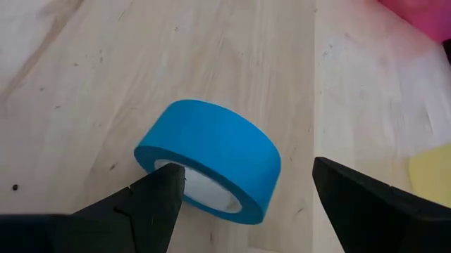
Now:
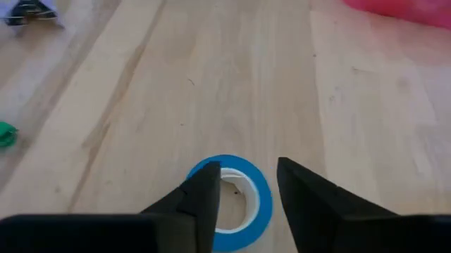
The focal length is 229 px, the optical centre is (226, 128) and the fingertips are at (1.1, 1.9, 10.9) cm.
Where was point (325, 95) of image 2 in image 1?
[320, 49]
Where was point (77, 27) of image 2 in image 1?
out of view
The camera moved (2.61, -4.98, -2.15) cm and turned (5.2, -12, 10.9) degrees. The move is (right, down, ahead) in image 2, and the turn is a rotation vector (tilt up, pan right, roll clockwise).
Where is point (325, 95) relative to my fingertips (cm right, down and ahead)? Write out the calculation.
Same point in image 1: (320, 49)
Lens distortion: small
With the camera's turn undone = (320, 49) rotated by (-5.2, 12, -10.9) degrees = (361, 42)
Shift in y = 42 - 95 = -53 px
Pixels from centre = 42 - 128 = -86 px
Depth = (focal length × move down - pixels from centre × move ahead) / shift = (229 × (-4.98) - (-86) × (-2.15)) / (-53) = (-1140.42 - 184.9) / (-53) = -1325.32 / (-53) = 25.0 cm
Right of the camera = (x - centre x) × depth / focal length = (325 - 226) × 25.0 / 229 = 10.8 cm
Down from the camera = (y - centre y) × depth / focal length = (95 - 128) × 25.0 / 229 = -3.6 cm
From the fingertips = (right, down, depth) - fingertips = (10.8, -3.6, 25.0) - (1.1, 1.9, 10.9) = (9.7, -5.5, 14.1) cm
Between the fingers? no
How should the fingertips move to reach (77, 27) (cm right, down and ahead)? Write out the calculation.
Same point in image 1: out of view, so can't triangulate
Depth ≈ 23.9 cm
Right of the camera ≈ -15.7 cm
Down from the camera ≈ -10.7 cm
From the fingertips = (right, down, depth) - fingertips = (-15.7, -10.7, 23.9) - (1.1, 1.9, 10.9) = (-16.8, -12.6, 13.0) cm
Between the fingers? no
